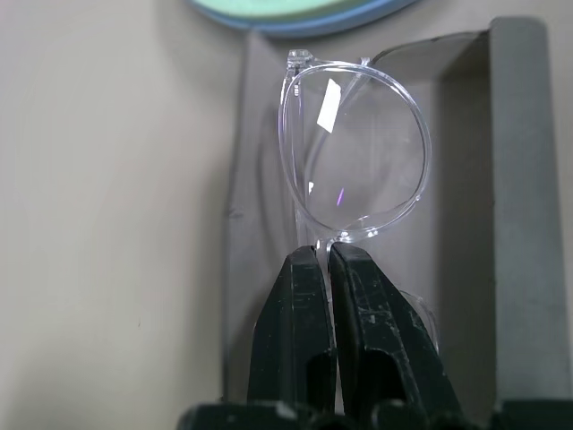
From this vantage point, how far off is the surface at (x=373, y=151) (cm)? The distance from the camera to the surface at (x=373, y=151) is 12.8 cm.
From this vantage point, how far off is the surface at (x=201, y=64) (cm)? The distance from the camera to the surface at (x=201, y=64) is 18.1 cm.
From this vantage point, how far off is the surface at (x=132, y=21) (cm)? The distance from the camera to the surface at (x=132, y=21) is 21.0 cm.
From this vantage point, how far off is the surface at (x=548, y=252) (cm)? The distance from the camera to the surface at (x=548, y=252) is 9.2 cm.
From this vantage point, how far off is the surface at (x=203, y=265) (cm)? The distance from the camera to the surface at (x=203, y=265) is 16.3 cm.
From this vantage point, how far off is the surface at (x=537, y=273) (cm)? The distance from the camera to the surface at (x=537, y=273) is 9.1 cm.
